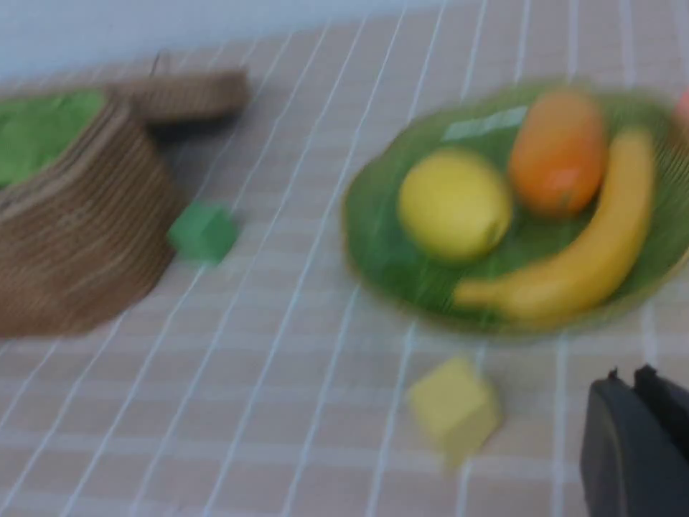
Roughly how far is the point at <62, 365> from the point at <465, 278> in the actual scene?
roughly 30.9 cm
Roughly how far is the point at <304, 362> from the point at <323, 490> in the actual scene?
roughly 9.6 cm
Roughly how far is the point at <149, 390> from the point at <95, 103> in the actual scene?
roughly 24.2 cm
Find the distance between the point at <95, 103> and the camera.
roughly 54.2 cm
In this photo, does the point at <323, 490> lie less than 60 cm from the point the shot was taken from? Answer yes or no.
yes
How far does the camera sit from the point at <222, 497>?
roughly 37.9 cm
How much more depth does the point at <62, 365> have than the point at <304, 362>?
roughly 6.6 cm
